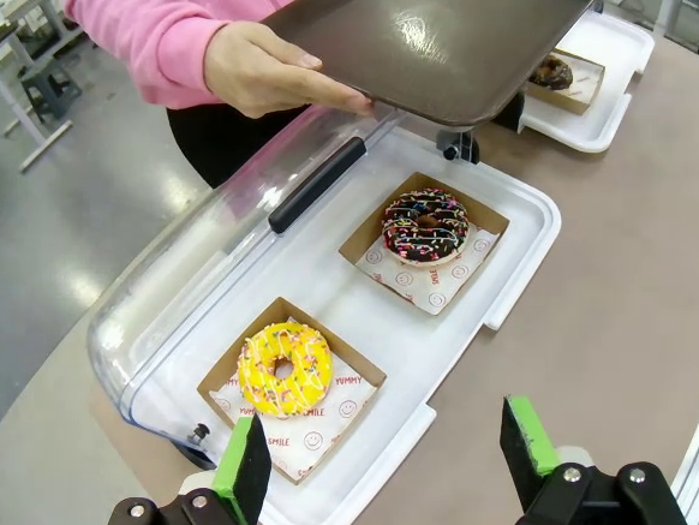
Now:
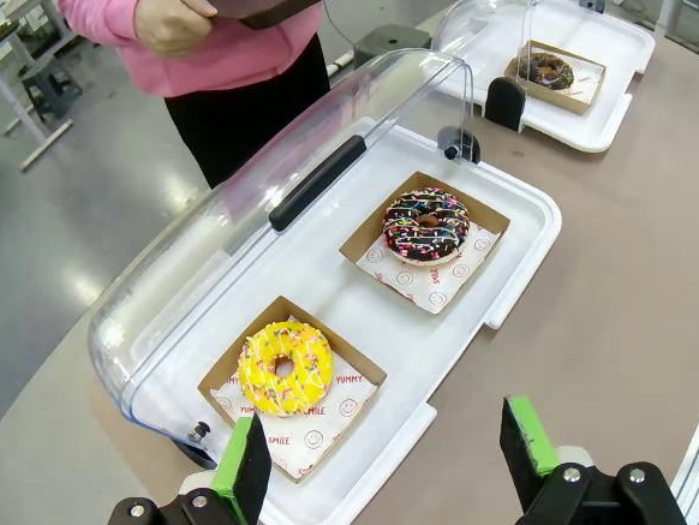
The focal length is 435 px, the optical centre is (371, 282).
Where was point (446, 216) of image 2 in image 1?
[445, 217]
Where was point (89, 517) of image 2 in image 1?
[89, 518]
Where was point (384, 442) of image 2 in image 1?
[384, 443]
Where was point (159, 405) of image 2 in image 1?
[158, 407]
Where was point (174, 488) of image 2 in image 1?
[174, 488]
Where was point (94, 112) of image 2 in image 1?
[93, 113]
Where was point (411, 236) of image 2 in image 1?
[410, 236]
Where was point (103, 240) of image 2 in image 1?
[103, 241]
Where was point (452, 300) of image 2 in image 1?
[451, 301]
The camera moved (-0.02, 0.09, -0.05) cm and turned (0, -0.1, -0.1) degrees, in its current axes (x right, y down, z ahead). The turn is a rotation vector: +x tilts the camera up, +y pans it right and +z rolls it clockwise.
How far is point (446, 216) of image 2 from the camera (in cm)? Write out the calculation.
In image 1: (445, 217)
Lens distortion: small
Without the rotation = (445, 217) rotated by (0, 0.1, 0.1) degrees = (446, 217)
Shift in y = 217 - 216 = 1 px, too small to triangulate
Estimated depth ~ 45.3 cm
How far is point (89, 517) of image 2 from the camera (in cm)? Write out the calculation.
In image 1: (89, 518)
Lens distortion: too large to triangulate
Estimated depth ~ 116.8 cm
